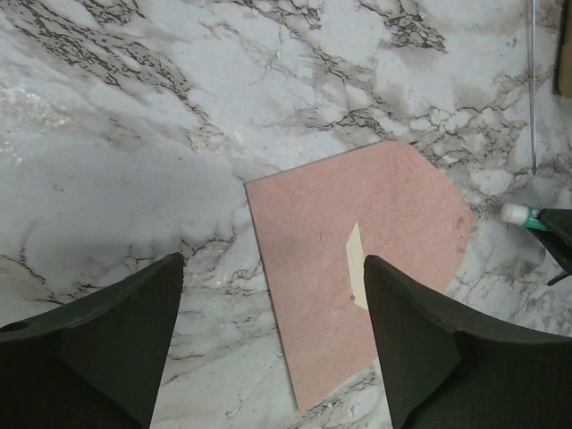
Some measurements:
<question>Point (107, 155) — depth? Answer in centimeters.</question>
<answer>About 15.4 centimeters.</answer>
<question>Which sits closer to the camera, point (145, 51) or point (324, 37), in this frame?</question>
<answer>Point (145, 51).</answer>
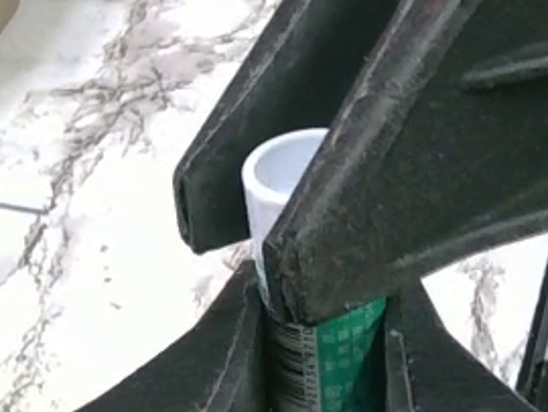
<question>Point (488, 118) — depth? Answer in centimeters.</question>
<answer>About 10.9 centimeters.</answer>
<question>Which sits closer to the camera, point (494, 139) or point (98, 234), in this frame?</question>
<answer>Point (494, 139).</answer>
